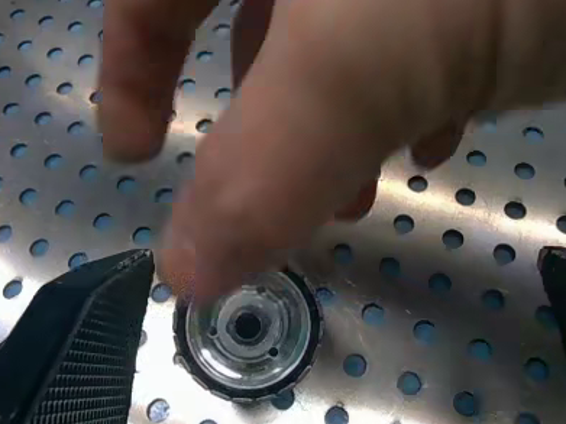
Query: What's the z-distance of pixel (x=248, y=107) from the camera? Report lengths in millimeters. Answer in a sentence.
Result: Pixel (x=248, y=107) is at a depth of 74 millimeters.
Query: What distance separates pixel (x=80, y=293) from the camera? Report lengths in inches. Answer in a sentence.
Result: The distance between the lens and pixel (x=80, y=293) is 3.0 inches.
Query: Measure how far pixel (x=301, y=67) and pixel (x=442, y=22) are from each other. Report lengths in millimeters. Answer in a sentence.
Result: Between pixel (x=301, y=67) and pixel (x=442, y=22), the distance is 16 millimeters.
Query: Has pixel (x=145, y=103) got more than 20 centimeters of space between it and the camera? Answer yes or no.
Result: No.
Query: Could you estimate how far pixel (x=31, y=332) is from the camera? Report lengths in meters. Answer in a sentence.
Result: Pixel (x=31, y=332) appears at a camera distance of 0.070 meters.
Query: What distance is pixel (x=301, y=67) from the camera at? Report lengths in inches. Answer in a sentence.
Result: From the viewpoint of this photo, pixel (x=301, y=67) is 2.6 inches away.
